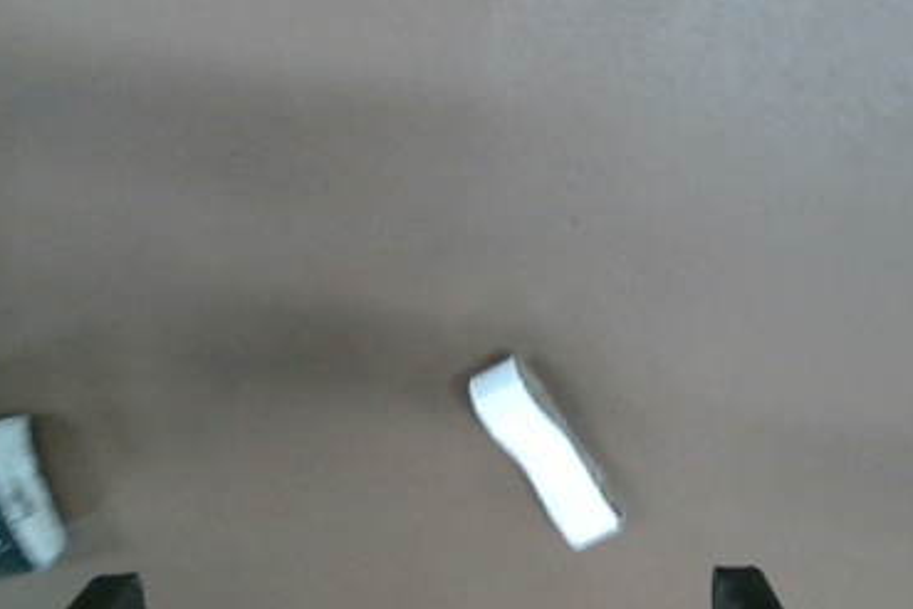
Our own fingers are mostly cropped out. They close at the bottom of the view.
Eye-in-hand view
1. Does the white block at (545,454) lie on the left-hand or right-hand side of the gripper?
Right.
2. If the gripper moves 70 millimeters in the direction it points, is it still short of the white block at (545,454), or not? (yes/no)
Yes.
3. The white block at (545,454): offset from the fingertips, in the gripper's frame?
Right by 30 millimeters, down by 33 millimeters, forward by 161 millimeters.
